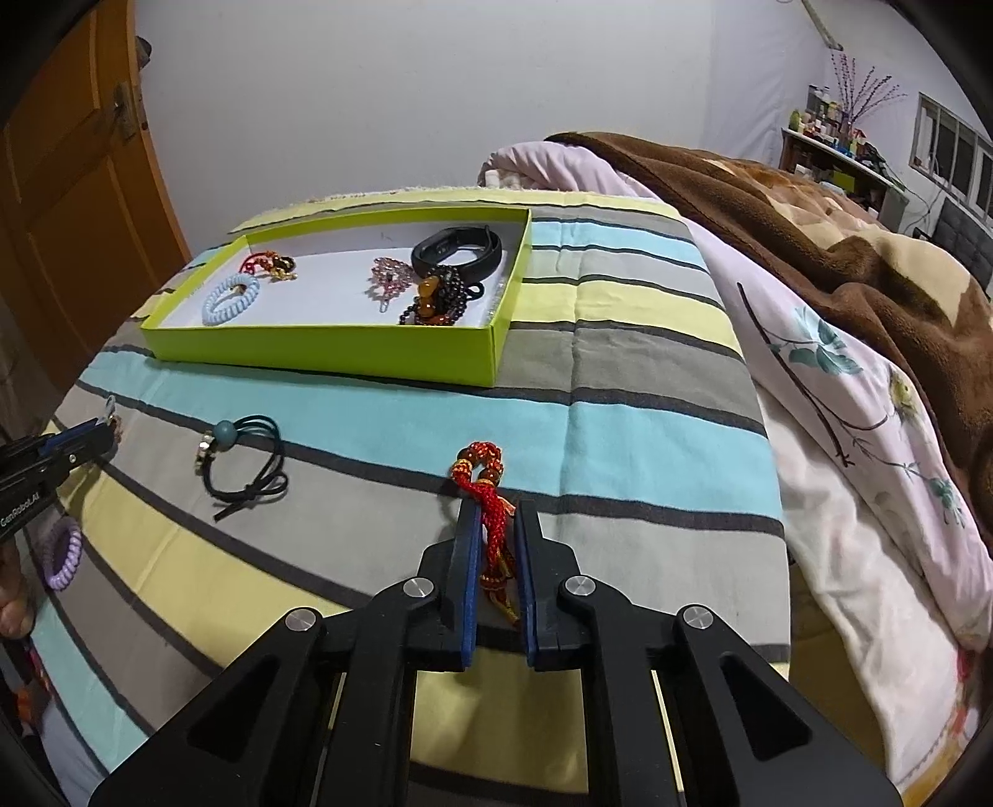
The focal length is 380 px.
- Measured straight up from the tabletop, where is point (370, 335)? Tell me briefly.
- Its height is 2.7 cm.
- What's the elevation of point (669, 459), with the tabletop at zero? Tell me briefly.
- It's 0.0 cm up.
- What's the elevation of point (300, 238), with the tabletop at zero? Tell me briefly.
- Its height is 1.6 cm.
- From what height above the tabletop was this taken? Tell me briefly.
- It's 12.5 cm up.
